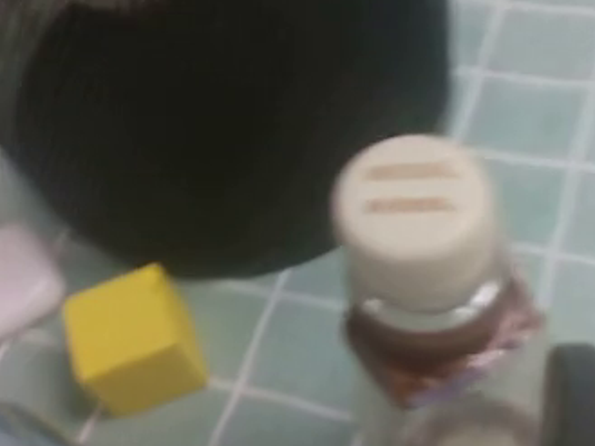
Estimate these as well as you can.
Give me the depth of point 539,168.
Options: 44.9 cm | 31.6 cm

44.9 cm

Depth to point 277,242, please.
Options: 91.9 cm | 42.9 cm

42.9 cm

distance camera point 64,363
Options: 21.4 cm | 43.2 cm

43.2 cm

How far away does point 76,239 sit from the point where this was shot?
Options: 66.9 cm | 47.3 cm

47.3 cm

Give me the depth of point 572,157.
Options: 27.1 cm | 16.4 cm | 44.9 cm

44.9 cm

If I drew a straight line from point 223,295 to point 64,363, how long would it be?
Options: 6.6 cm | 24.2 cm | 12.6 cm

6.6 cm

